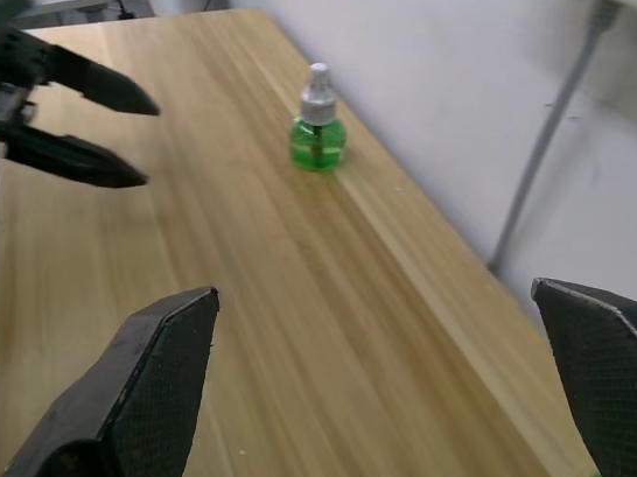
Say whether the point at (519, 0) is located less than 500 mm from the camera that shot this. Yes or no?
yes
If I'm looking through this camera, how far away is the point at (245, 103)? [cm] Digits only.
42.3
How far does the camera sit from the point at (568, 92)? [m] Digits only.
0.221
